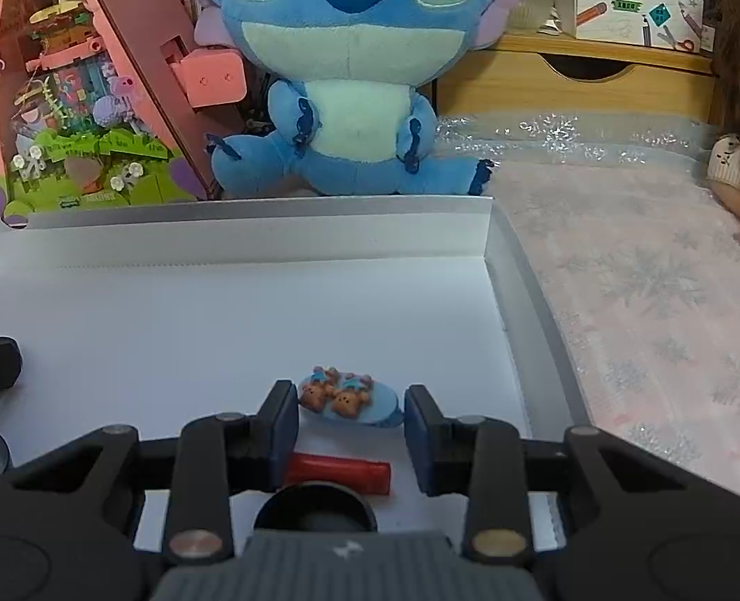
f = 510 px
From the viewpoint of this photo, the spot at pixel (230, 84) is 29.2 cm away.
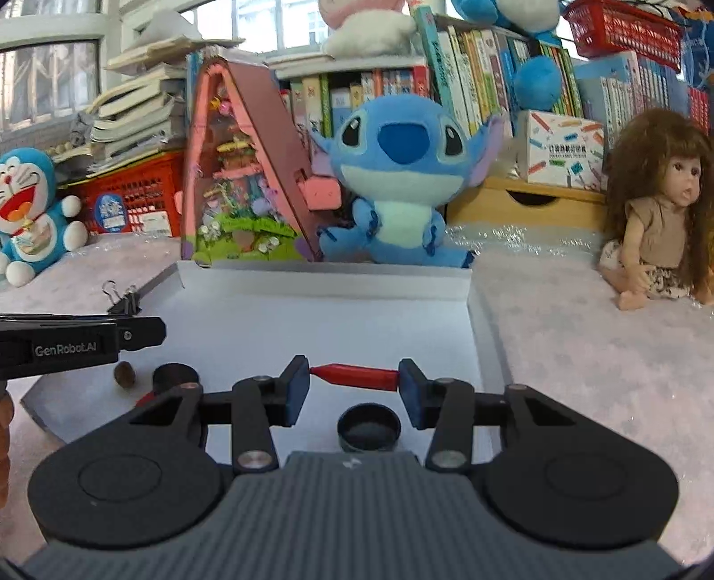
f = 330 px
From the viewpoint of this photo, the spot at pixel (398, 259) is 33.4 cm away.
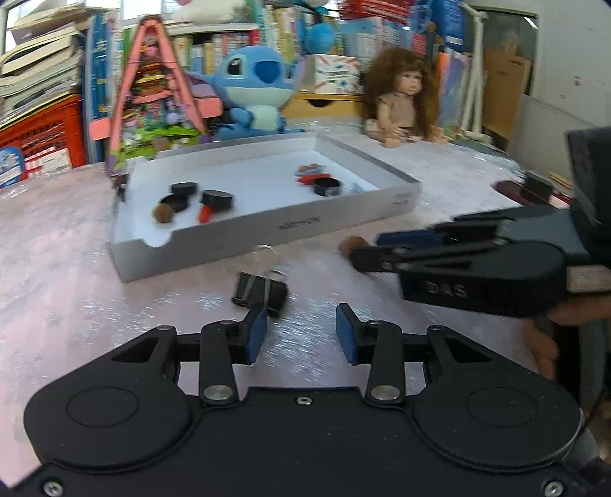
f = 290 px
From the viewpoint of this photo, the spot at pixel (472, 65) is 66.3 cm away.
